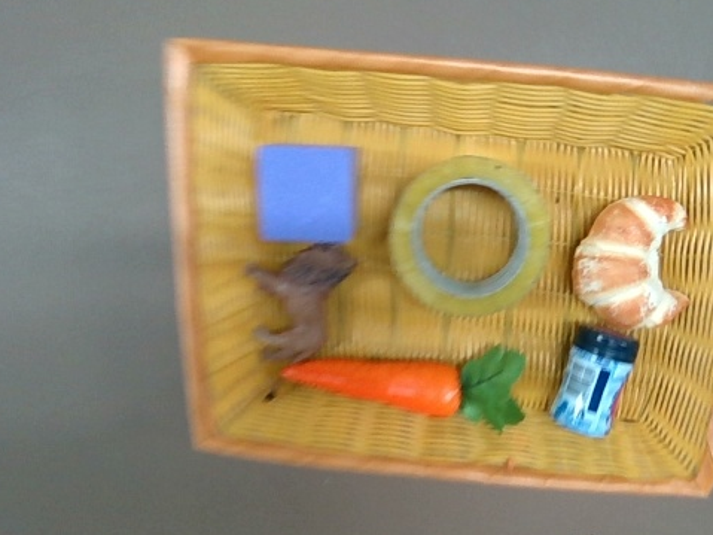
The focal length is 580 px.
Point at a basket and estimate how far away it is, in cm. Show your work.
Pixel: (600, 137)
Edge pixels: (442, 477), (475, 61)
Size in pixels = √((475 - 442)² + (477 - 61)²) = 417 px
Actual size ≈ 28.8 cm
Depth = focal length × actual size / size in pixels = 580 × 28.8 / 417 = 40.1 cm
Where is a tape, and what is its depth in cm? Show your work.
Pixel: (447, 294)
Edge pixels: (392, 223), (548, 249)
Size in pixels = √((548 - 392)² + (249 - 223)²) = 158 px
Actual size ≈ 11.0 cm
Depth = focal length × actual size / size in pixels = 580 × 11.0 / 158 = 40.4 cm
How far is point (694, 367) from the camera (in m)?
0.440
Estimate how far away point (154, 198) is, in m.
0.447
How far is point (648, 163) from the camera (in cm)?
42.7
